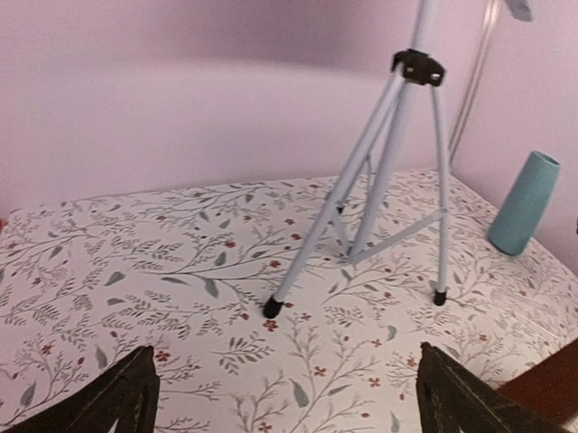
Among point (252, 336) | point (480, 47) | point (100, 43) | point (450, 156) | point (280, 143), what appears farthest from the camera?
point (450, 156)

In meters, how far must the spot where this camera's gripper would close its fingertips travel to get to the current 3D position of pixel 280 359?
0.237

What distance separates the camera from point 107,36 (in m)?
0.358

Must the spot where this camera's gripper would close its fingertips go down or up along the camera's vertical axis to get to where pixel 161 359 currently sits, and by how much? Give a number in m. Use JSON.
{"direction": "down", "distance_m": 0.102}

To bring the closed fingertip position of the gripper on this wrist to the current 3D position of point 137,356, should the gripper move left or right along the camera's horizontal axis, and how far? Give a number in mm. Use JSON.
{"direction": "left", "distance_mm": 47}

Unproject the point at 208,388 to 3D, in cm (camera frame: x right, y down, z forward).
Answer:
(-7.7, 17.3, 26.4)

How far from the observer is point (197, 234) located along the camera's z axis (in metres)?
0.455

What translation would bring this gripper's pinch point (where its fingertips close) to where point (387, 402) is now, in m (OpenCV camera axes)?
(0.107, 0.150, 0.178)

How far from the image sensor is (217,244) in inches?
17.54

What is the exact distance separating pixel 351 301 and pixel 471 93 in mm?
755

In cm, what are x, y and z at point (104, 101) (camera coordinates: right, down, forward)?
(-29.1, -17.8, 41.2)

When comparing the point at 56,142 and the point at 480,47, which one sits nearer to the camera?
the point at 56,142

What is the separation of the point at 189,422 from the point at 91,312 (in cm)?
17.6

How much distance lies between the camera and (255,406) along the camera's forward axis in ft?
0.840

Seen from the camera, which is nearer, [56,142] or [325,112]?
[56,142]

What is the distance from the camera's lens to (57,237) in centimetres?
38.8

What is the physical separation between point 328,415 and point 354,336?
10.9cm

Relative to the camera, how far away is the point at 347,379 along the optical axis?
293 mm

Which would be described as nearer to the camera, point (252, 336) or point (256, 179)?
point (252, 336)

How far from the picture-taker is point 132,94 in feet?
1.406

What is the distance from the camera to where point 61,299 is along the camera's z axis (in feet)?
0.997

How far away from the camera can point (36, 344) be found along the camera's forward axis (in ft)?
0.807

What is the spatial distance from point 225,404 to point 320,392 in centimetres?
9.6

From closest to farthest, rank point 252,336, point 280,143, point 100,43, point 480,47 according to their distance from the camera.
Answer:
point 252,336, point 100,43, point 280,143, point 480,47

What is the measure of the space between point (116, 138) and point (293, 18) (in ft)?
1.210

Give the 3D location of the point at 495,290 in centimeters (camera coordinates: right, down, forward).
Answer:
(36.3, 13.6, 43.8)
